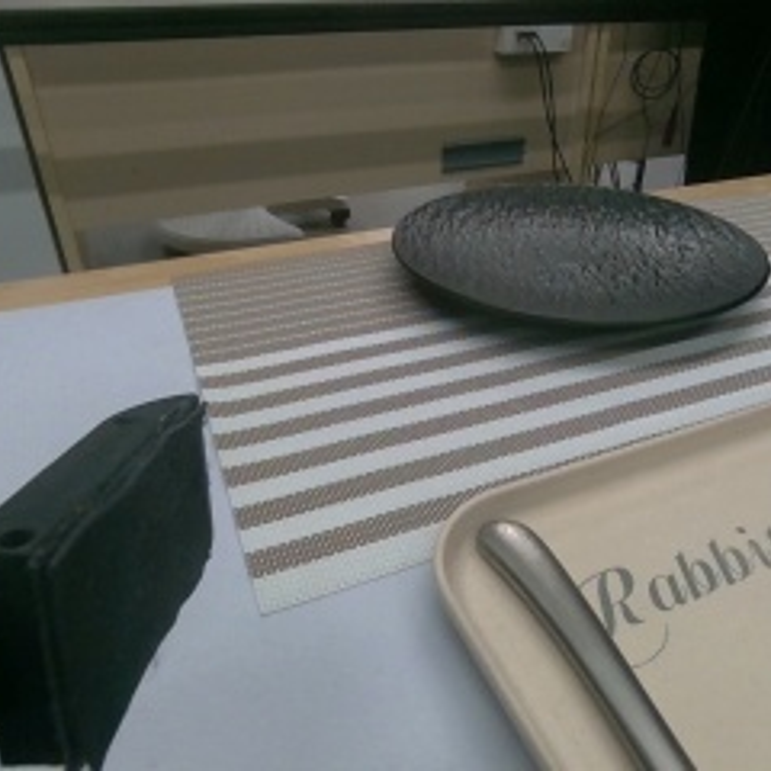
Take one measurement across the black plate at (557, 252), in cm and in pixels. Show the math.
True size ≈ 19.9 cm
Edge pixels: (393, 234), (767, 276)
Apparent size = √((767 − 393)² + (276 − 234)²) = 376 px
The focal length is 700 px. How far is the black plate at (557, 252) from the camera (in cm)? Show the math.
Distance from the camera = focal length × true size / apparent size = 700 × 19.9 / 376 = 37.0 cm
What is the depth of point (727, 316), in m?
0.364
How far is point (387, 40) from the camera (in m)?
1.363
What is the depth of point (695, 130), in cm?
149.5
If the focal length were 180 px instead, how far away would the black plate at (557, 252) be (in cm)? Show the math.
Distance from the camera = focal length × true size / apparent size = 180 × 19.9 / 376 = 9.5 cm
